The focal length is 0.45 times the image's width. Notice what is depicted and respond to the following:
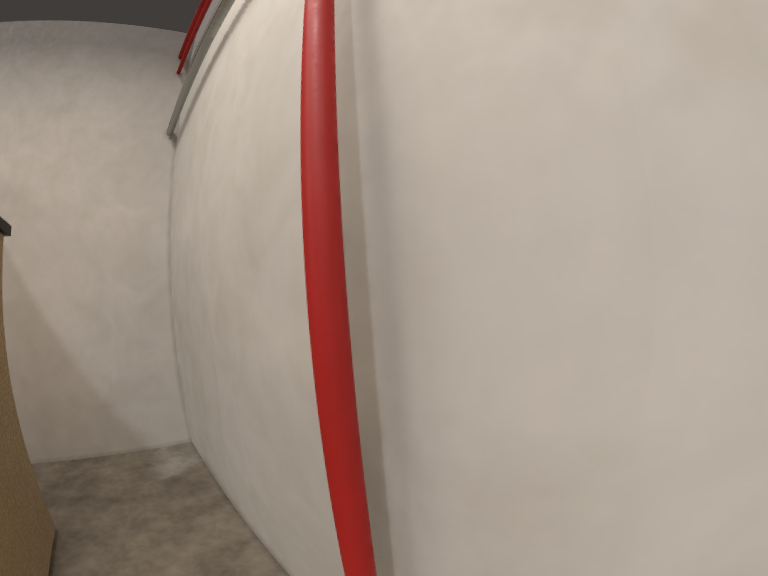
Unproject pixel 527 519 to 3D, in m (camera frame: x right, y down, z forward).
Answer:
(0.217, 0.350, 0.408)

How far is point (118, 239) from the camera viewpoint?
8.275 ft

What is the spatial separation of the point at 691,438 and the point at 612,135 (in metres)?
0.364

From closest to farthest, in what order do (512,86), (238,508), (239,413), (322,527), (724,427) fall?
(724,427), (512,86), (322,527), (239,413), (238,508)

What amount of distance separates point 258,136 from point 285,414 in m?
0.939

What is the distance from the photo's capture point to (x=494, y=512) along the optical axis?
45.3 cm

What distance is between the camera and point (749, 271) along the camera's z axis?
210 millimetres

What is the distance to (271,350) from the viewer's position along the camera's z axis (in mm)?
1027

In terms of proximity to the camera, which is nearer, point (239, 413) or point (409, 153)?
point (409, 153)

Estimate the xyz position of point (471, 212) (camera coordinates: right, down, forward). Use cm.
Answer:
(12.6, -10.9, 47.9)

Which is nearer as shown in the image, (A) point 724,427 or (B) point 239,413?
(A) point 724,427

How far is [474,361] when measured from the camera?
1.595 feet

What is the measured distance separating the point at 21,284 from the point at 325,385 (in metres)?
3.364

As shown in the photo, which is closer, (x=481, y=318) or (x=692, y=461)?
(x=692, y=461)

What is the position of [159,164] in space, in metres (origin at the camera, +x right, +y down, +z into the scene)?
(-2.243, -1.234, 2.791)

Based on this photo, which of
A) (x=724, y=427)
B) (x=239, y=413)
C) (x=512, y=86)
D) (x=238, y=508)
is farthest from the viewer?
(x=238, y=508)

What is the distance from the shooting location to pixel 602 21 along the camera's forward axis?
28.9 cm

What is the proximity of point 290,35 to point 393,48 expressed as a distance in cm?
61.3

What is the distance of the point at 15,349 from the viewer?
1.742 metres

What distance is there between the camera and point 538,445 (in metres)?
0.406

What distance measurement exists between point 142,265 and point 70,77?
2.273 m

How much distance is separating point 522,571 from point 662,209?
1.876 feet

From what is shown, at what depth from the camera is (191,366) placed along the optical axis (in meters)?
2.243
